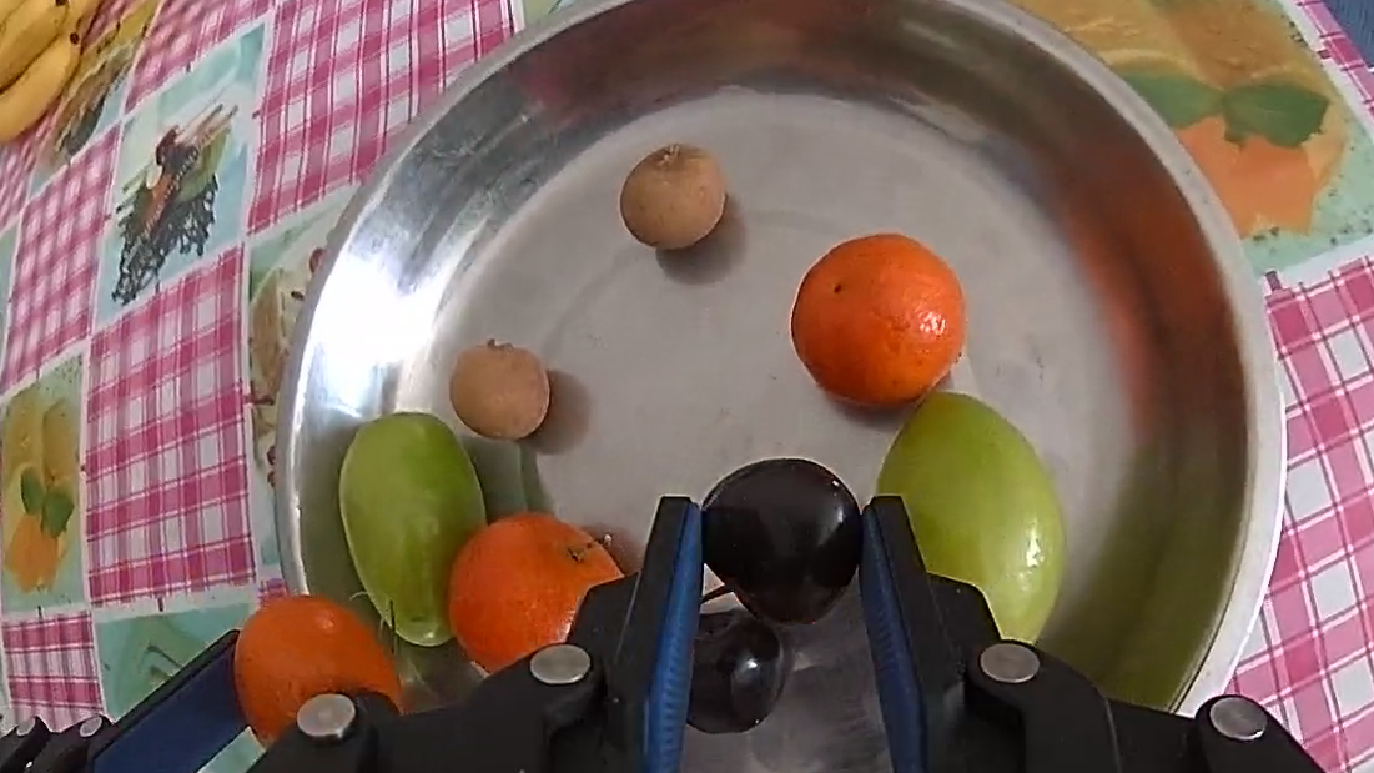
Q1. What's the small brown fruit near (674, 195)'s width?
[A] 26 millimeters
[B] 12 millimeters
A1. A

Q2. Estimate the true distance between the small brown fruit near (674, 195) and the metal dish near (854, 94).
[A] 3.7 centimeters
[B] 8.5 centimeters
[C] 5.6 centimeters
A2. C

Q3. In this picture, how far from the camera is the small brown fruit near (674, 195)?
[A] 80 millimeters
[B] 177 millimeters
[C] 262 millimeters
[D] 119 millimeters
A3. B

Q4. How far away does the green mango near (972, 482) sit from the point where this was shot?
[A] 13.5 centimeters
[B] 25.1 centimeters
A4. A

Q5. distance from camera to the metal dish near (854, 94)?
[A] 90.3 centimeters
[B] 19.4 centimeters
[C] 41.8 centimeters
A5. B

